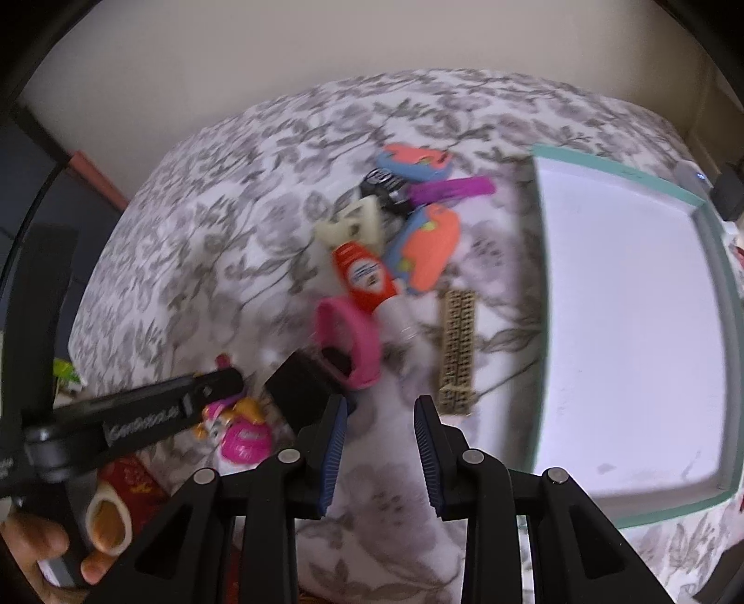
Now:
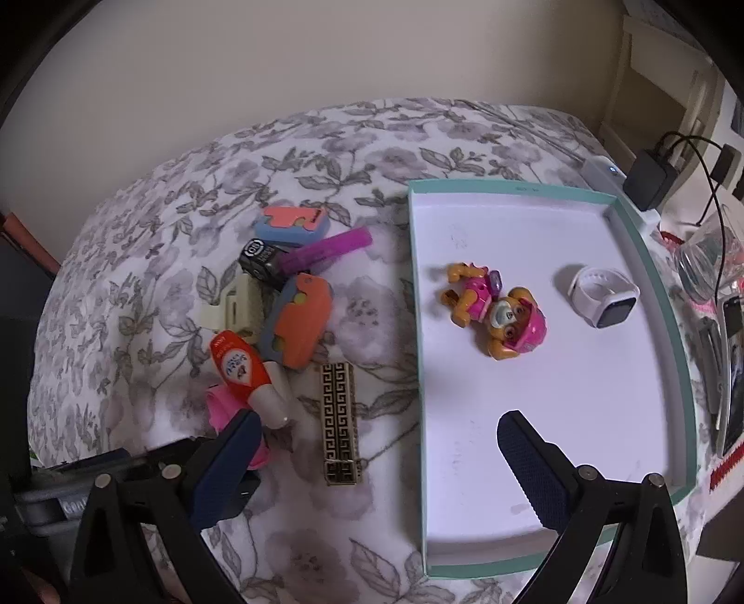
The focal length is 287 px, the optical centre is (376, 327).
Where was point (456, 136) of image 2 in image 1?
[564, 115]
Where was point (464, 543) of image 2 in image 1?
hidden
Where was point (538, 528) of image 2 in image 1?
[615, 493]
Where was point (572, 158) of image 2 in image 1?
[666, 158]
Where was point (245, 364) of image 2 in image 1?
[376, 273]
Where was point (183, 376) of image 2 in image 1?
[281, 292]
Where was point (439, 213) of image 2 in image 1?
[557, 178]
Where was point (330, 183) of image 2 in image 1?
[449, 135]
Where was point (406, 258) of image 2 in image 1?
[528, 211]
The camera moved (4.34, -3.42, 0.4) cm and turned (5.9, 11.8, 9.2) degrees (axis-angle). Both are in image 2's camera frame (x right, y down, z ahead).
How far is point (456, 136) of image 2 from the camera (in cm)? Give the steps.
Same point in image 1: (564, 115)
Lens distortion: too large to triangulate
Depth ≈ 30.3 cm
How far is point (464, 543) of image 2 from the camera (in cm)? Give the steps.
Same point in image 1: hidden, so can't triangulate
Depth ≈ 13.9 cm
